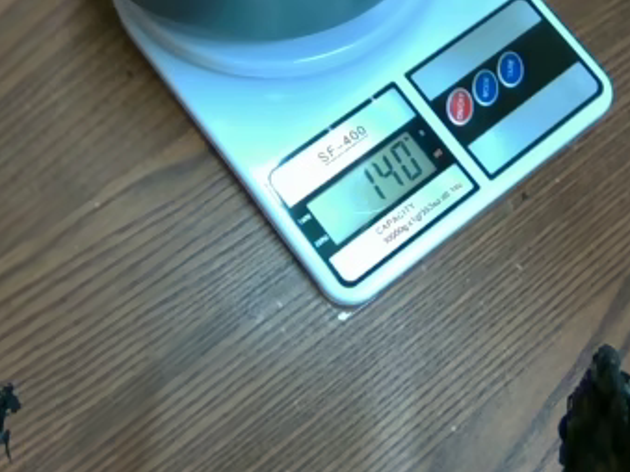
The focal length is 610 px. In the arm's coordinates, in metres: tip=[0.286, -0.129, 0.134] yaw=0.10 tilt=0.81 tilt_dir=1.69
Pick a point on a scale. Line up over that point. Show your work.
Scale: pixel (255, 123)
Where the gripper would land: (298, 400)
Error right in the image ≈ -0.019 m
Error up in the image ≈ 0.104 m
Image right, in the arm's axes = (cos(yaw), sin(yaw)) = (cos(0.10), sin(0.10)) = (0.995, 0.100)
Image up, in the arm's axes = (-sin(yaw), cos(yaw)) = (-0.100, 0.995)
Move = error right × image right + error up × image up = -0.019 × (0.995, 0.100) + 0.104 × (-0.100, 0.995) = (-0.029, 0.102) m
New position = tip + move = (0.286, -0.129) + (-0.029, 0.102) = (0.257, -0.027) m
Length of the move = √((-0.029)² + 0.102²) = 0.106 m
Lined up already (within 0.02 m)? 0.106 ≥ 0.02, so no
